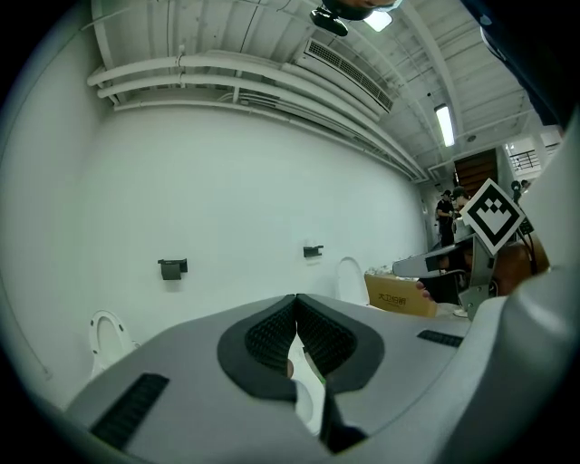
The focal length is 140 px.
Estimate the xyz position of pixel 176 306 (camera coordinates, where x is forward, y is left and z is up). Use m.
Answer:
(0.723, 0.807, -0.541)

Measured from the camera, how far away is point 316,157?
1.443 m

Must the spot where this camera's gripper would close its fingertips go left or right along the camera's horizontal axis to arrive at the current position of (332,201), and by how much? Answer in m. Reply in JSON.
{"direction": "right", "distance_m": 0.437}

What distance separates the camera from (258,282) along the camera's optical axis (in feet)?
3.339

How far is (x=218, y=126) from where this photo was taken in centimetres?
98.3

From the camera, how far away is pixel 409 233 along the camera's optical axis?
248.2 cm

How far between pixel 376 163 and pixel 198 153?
2.660 meters

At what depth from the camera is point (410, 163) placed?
2.260m

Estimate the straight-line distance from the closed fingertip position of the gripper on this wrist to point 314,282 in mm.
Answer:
1232

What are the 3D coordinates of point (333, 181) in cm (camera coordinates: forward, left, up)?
(150.4, -47.9, 55.6)

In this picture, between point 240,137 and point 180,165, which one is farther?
point 240,137

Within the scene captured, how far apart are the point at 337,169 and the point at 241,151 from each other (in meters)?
1.124

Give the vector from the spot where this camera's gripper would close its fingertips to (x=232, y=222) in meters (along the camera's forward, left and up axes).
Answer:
(0.871, 0.448, 0.109)

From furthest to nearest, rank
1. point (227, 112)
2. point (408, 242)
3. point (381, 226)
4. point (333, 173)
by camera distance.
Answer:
point (408, 242)
point (381, 226)
point (333, 173)
point (227, 112)

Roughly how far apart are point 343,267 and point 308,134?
5.047ft

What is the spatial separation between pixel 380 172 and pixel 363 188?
31.48 inches

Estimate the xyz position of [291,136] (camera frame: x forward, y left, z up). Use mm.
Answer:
(1322, 1, 1012)

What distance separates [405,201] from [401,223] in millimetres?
696

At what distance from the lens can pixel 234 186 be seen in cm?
101.1

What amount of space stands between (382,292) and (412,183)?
373.2 cm

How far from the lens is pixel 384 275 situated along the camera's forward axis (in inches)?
55.73

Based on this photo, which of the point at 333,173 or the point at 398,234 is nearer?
the point at 333,173

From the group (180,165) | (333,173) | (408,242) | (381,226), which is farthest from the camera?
(408,242)

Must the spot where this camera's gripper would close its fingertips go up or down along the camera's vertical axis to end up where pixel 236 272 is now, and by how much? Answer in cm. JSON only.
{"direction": "down", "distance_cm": 26.1}

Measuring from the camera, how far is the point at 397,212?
7.408 ft

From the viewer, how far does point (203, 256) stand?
2.835ft

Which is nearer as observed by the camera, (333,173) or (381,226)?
(333,173)
